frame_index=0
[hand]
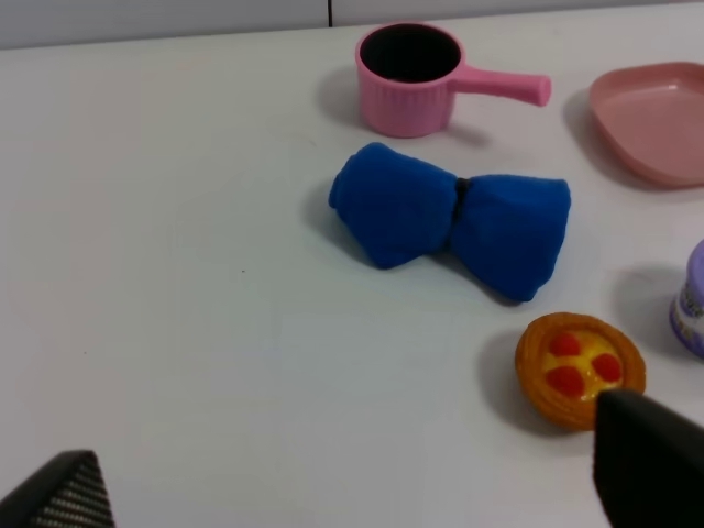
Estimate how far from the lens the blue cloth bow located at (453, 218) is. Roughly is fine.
about 18 inches
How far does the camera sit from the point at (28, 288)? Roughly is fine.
about 19 inches
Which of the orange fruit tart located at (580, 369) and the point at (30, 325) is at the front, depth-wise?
the orange fruit tart located at (580, 369)
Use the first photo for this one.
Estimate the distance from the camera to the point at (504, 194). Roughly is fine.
about 17 inches
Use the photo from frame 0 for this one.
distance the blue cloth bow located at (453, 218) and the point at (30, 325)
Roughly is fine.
about 12 inches
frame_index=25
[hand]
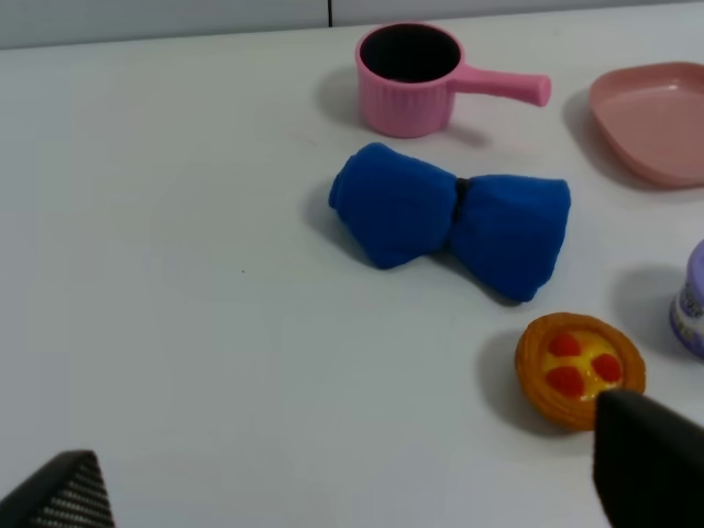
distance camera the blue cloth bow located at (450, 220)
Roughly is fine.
about 18 inches
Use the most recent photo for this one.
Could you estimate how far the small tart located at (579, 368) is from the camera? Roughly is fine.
about 15 inches
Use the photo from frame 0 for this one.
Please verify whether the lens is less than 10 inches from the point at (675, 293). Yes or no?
no
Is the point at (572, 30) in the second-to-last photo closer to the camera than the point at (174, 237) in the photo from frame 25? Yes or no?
no
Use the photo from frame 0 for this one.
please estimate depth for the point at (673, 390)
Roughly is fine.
about 16 inches
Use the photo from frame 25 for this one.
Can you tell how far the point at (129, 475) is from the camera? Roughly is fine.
about 15 inches
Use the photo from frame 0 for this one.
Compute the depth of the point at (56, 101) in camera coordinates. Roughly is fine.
about 25 inches
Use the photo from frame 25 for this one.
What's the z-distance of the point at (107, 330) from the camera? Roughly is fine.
about 18 inches
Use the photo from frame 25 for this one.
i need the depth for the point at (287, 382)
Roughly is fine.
about 17 inches
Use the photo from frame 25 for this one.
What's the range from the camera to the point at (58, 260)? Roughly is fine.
about 20 inches
